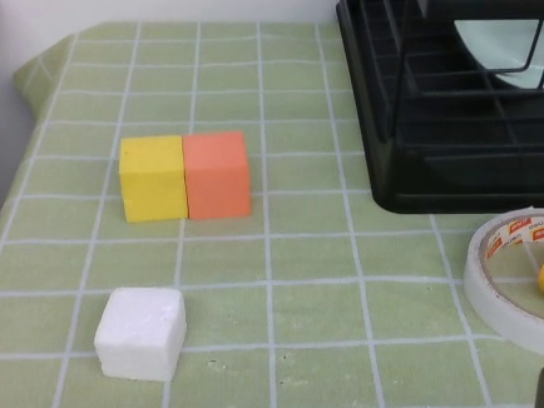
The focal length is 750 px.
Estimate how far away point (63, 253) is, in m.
0.44
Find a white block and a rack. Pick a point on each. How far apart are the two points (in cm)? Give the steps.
White block: pixel (141, 333), depth ≈ 35.2 cm
Rack: pixel (458, 139), depth ≈ 47.8 cm
Gap in the image plane ≈ 20.3 cm
Depth gap = 47.8 - 35.2 = 12.6 cm
Total distance = √(gap in the image plane² + depth gap²) = √(20.3² + 12.6²) = 23.9 cm
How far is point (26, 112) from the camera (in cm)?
73.1
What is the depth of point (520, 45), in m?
0.54
